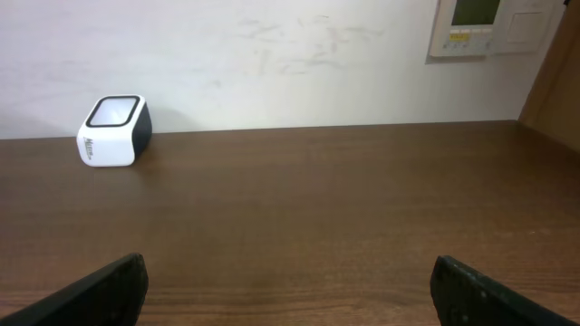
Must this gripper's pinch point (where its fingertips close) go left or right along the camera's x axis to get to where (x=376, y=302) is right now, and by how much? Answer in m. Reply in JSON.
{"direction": "right", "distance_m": 0.083}

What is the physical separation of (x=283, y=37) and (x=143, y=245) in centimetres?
42.6

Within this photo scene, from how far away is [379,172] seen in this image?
1.556ft

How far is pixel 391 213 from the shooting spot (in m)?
0.386

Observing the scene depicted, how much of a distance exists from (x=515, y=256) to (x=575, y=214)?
0.480 ft

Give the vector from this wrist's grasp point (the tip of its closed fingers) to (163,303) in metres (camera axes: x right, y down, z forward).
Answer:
(-0.115, 0.098, 0.178)

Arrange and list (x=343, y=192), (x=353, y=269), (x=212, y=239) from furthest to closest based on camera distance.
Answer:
(x=343, y=192) → (x=212, y=239) → (x=353, y=269)

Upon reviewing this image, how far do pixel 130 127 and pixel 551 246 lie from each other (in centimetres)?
60.3

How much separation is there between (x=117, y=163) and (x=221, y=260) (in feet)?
0.974

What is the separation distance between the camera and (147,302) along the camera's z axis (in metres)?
0.275

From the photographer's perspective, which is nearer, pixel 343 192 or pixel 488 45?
pixel 343 192

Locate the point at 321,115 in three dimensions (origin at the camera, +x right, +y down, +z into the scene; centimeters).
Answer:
(7.3, -10.0, 63.6)

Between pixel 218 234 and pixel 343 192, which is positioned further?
pixel 343 192

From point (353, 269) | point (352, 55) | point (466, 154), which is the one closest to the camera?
point (353, 269)

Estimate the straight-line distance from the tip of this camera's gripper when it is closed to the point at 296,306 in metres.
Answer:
0.200

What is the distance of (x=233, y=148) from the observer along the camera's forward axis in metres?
0.554

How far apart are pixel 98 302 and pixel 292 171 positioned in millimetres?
412

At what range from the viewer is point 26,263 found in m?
0.316

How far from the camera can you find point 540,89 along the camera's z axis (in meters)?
0.625

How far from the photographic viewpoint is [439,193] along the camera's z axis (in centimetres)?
42.3

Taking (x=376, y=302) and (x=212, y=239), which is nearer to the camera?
(x=376, y=302)

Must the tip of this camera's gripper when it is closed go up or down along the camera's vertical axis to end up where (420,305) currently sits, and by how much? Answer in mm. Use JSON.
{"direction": "down", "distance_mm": 98}

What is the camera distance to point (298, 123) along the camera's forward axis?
641 mm

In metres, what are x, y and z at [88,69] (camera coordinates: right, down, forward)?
(-0.379, -0.176, 0.554)

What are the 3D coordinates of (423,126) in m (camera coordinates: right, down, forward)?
(0.297, -0.078, 0.639)

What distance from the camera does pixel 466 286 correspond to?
77mm

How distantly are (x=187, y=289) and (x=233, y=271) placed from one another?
47 millimetres
